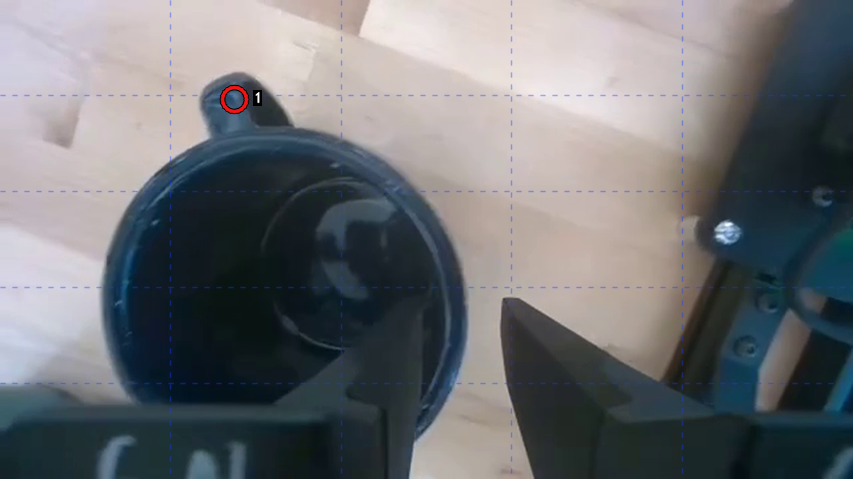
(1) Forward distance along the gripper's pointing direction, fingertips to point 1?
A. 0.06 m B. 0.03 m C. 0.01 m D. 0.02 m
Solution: B
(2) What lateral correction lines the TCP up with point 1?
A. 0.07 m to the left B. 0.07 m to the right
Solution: A
